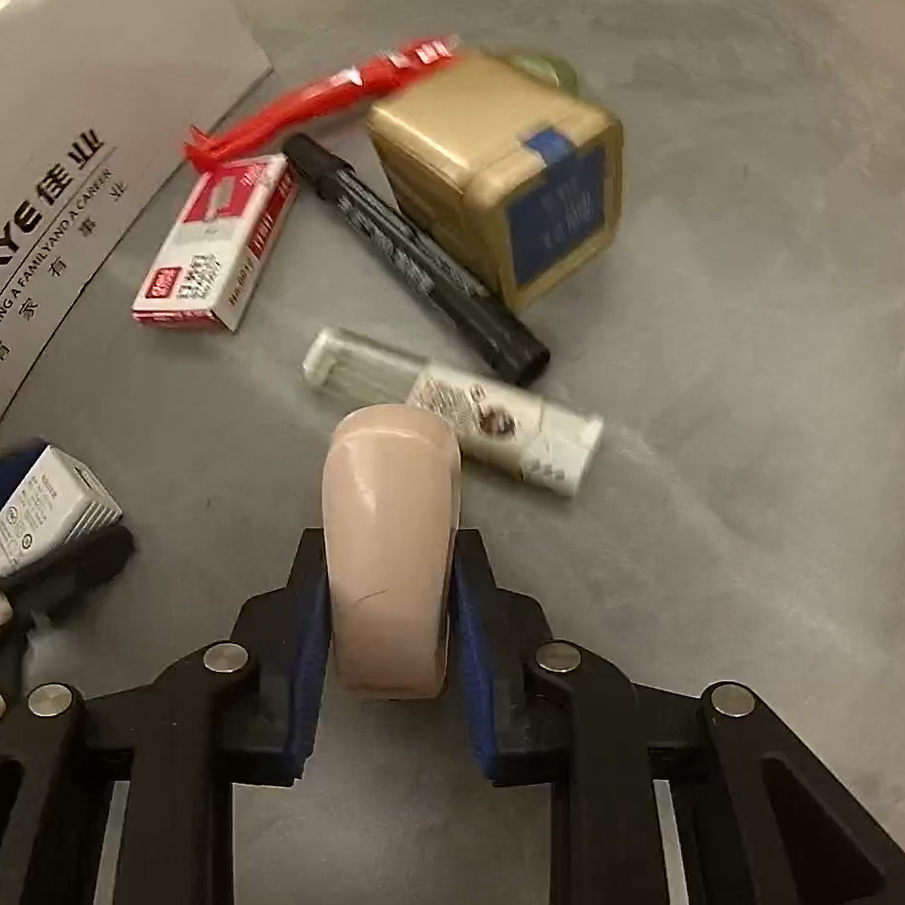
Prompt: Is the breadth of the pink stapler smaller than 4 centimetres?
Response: yes

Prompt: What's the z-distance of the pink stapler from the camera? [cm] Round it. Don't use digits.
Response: ten centimetres

